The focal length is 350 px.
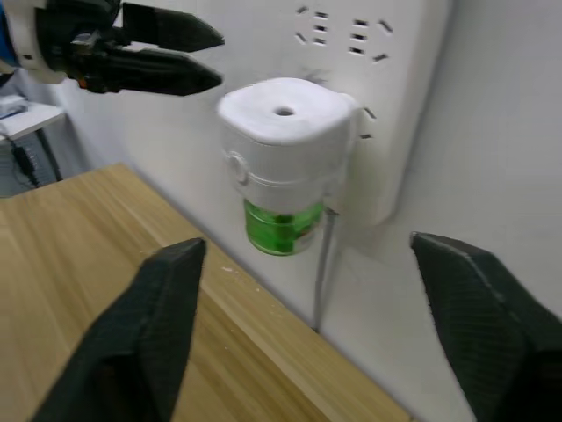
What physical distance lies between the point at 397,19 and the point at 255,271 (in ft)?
1.19

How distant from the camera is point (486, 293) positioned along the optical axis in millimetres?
68

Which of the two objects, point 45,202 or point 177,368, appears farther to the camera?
point 45,202

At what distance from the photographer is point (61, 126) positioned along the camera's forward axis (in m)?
0.89

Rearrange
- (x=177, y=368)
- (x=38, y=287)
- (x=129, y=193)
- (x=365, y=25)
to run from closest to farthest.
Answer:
(x=177, y=368) < (x=365, y=25) < (x=38, y=287) < (x=129, y=193)

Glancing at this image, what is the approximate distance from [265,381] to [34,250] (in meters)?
0.40

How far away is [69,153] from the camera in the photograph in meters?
0.91

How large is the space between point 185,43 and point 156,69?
54mm

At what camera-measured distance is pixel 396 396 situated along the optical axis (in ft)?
1.14

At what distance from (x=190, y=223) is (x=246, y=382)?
28.0cm

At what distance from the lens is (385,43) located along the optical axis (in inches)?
6.67

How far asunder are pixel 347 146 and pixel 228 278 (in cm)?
31.4

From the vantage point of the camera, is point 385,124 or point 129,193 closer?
point 385,124

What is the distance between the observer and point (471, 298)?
0.07 meters

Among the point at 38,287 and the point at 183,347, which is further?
the point at 38,287

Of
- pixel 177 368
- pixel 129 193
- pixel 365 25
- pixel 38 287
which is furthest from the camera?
pixel 129 193

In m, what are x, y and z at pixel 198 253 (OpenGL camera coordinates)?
(-0.025, -0.012, -0.101)

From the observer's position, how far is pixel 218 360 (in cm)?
37.1

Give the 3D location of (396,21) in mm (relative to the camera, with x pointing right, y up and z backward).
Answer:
(55, 92, -161)

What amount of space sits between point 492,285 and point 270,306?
1.225 feet

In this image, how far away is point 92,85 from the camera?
0.722 ft

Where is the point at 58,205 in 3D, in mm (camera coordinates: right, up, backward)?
(-395, 14, -595)

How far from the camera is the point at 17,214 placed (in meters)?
0.57
